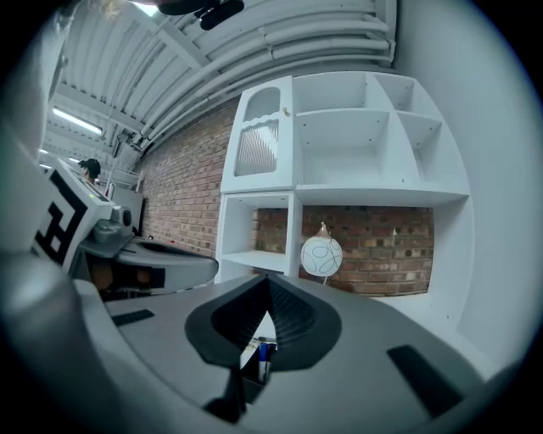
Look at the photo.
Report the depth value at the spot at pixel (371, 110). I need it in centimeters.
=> 32.9 cm
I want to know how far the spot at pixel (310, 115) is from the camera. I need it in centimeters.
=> 42.9 cm
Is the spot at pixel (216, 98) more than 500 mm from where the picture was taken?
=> yes
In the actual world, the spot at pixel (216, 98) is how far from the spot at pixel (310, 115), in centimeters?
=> 147.5 cm
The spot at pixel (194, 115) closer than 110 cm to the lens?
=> no
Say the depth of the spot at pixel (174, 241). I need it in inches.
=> 43.0 in
